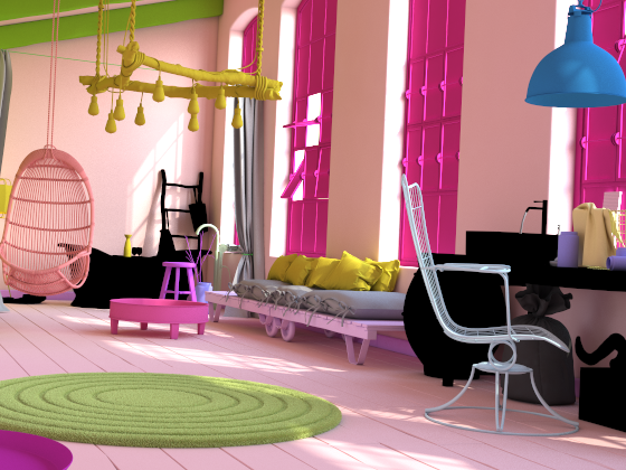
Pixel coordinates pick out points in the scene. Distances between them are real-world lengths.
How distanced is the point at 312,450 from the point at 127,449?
771mm

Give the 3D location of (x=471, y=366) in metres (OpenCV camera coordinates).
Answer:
(1.05, 0.88, 6.75)

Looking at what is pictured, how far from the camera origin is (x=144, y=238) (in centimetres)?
1283

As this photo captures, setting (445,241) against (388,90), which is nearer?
(445,241)

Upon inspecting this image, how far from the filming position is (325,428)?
15.1 feet

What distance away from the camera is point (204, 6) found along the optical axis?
42.4 ft

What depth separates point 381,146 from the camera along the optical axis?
8789mm

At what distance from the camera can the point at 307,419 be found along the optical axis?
4.62 m

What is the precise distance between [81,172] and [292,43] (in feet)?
11.2

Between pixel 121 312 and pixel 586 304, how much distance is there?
394 centimetres

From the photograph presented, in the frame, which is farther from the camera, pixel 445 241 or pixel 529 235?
pixel 445 241

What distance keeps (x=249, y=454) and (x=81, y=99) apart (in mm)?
9257

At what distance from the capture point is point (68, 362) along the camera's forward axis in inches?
257

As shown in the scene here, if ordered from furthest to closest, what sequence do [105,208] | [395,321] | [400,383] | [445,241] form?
[105,208]
[445,241]
[395,321]
[400,383]

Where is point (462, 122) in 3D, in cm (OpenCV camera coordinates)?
(112, -85, 762)

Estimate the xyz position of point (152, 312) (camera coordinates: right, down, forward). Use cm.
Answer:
(-135, 66, 829)

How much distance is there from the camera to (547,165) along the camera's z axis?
6.66 metres

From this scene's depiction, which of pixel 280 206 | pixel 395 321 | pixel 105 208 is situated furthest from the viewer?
pixel 105 208

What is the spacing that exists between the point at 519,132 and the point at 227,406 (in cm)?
319

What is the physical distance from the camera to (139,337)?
27.4 feet

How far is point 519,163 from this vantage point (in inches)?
273

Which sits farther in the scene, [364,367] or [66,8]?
[66,8]

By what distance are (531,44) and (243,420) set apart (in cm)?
368
